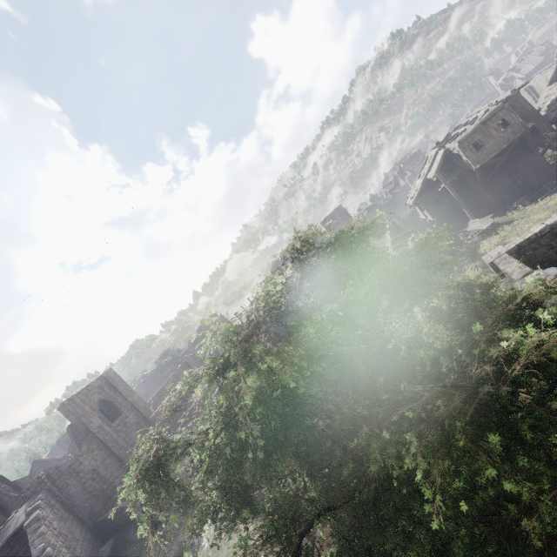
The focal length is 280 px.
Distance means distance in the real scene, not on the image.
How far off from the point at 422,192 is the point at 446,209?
142 inches

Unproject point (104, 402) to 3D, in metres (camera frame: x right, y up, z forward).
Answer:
(-20.83, -14.81, 33.25)

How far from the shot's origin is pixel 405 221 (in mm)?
45500

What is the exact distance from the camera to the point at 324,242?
5398 millimetres

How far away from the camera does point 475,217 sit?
32.6 m

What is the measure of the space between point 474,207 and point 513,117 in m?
10.7

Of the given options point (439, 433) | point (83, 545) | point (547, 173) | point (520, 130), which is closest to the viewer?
point (439, 433)

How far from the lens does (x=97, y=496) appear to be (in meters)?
24.7

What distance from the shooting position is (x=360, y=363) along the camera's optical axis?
4.12 m

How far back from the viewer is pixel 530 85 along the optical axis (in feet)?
142

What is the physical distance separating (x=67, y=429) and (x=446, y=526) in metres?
45.5

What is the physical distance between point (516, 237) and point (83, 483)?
138ft

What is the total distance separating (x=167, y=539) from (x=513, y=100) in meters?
46.2

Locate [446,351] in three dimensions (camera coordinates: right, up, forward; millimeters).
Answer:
(2037, -879, 3369)

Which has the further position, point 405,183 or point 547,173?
point 405,183

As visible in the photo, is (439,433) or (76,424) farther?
(76,424)

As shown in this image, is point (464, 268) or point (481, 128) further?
point (481, 128)

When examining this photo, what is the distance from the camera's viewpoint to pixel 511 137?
992 inches

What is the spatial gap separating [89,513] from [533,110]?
53537mm

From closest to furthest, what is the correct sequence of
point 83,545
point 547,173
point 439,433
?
1. point 439,433
2. point 83,545
3. point 547,173

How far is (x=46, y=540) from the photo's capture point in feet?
57.5

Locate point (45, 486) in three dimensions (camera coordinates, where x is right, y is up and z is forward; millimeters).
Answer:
(-18613, -16664, 22266)

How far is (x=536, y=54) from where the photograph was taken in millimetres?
73375
